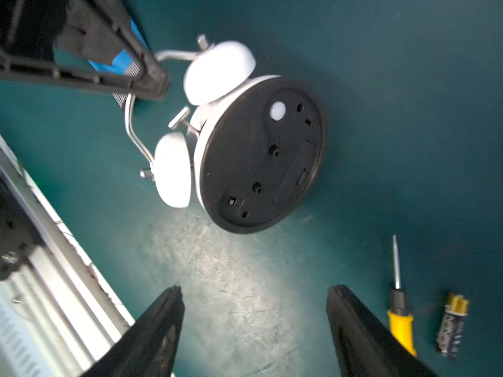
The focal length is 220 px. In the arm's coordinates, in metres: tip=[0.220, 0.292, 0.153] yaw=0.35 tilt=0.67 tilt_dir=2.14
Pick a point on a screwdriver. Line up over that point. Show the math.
Screwdriver: pixel (401, 328)
Where the gripper would land: (274, 257)
Offset right in the image ≈ 0.113 m
Offset up in the image ≈ -0.052 m
Image right, in the arm's axes = (cos(yaw), sin(yaw)) = (cos(0.35), sin(0.35)) = (0.939, 0.343)
Image up, in the arm's axes = (-sin(yaw), cos(yaw)) = (-0.343, 0.939)
Move = offset right * image right + offset up * image up = 0.113 * (0.939, 0.343) + (-0.052) * (-0.343, 0.939) = (0.124, -0.010) m
Goal = tip + move = (0.220, 0.292) + (0.124, -0.010) = (0.344, 0.282) m
Distance to move = sqrt(0.124^2 + (-0.010)^2) = 0.124 m
Lined up already (within 0.02 m)? 0.124 >= 0.02, so no
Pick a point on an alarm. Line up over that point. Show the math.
Alarm: pixel (260, 157)
Where the gripper would land: (274, 257)
Offset right in the image ≈ -0.003 m
Offset up in the image ≈ 0.079 m
Image right, in the arm's axes = (cos(yaw), sin(yaw)) = (cos(0.35), sin(0.35)) = (0.939, 0.343)
Image up, in the arm's axes = (-sin(yaw), cos(yaw)) = (-0.343, 0.939)
Move = offset right * image right + offset up * image up = -0.003 * (0.939, 0.343) + 0.079 * (-0.343, 0.939) = (-0.030, 0.073) m
Goal = tip + move = (0.220, 0.292) + (-0.030, 0.073) = (0.190, 0.365) m
Distance to move = sqrt((-0.030)^2 + 0.073^2) = 0.079 m
Lined up already (within 0.02 m)? 0.079 >= 0.02, so no
